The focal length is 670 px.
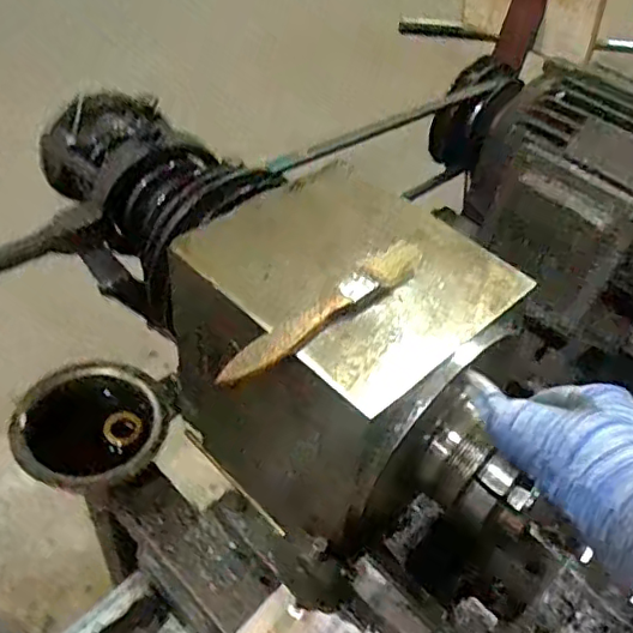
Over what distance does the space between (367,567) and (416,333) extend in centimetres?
18.0

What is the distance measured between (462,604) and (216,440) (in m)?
0.225

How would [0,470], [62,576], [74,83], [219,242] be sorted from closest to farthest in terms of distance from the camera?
[219,242]
[74,83]
[62,576]
[0,470]

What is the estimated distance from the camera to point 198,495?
617mm

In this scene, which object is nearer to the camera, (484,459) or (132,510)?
(484,459)

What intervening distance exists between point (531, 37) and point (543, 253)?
1.420 ft

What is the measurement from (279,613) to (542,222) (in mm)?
387

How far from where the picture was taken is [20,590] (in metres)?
1.247

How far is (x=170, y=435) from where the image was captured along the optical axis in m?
0.602

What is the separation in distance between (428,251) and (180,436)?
0.304 m

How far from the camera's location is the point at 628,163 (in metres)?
0.575

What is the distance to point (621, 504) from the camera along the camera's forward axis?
10.47 inches

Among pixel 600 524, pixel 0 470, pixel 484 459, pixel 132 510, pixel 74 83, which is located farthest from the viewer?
pixel 0 470

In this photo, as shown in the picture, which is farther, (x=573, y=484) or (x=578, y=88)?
(x=578, y=88)

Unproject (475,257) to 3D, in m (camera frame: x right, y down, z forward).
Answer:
(0.101, -0.038, 0.427)

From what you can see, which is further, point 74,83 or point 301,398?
point 74,83

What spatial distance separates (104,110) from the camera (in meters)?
0.567

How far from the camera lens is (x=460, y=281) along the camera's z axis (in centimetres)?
41.3

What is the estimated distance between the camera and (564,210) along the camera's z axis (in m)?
0.557

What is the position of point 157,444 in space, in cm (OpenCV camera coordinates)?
(-14.1, 11.3, 59.9)

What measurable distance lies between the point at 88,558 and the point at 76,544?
0.116 feet

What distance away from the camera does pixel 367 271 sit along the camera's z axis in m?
0.394

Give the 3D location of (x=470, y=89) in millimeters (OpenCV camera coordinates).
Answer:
(162, -240, 712)
